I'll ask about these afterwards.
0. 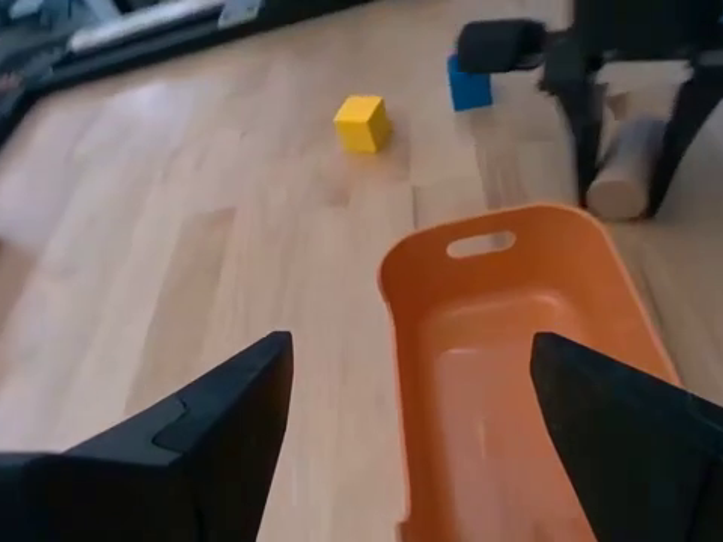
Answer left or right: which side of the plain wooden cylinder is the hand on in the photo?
Left
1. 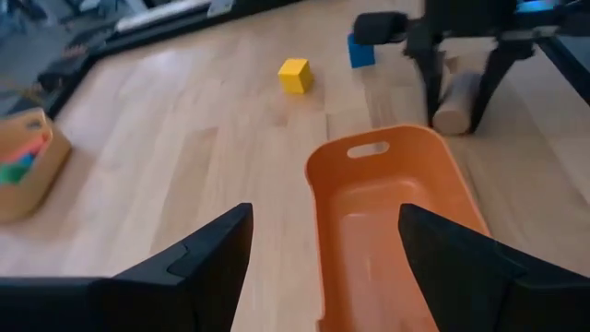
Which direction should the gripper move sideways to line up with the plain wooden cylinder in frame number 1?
Right
